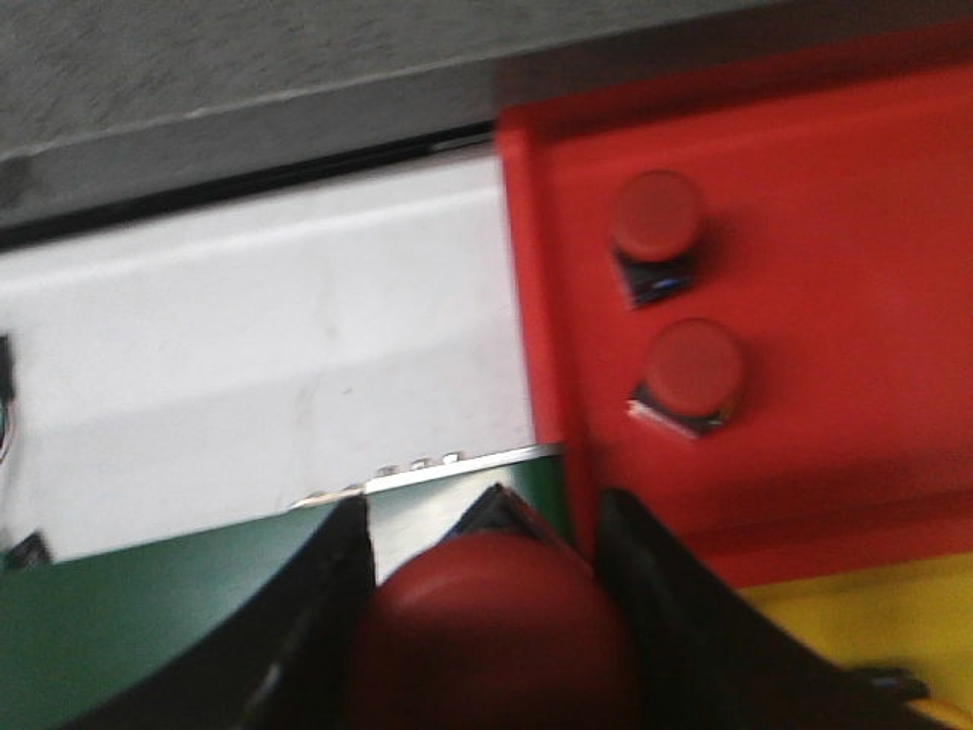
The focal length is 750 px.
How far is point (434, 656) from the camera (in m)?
0.089
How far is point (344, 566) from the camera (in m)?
0.091
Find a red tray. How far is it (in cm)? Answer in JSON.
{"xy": [836, 178], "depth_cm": 36.5}
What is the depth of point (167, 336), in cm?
40.9
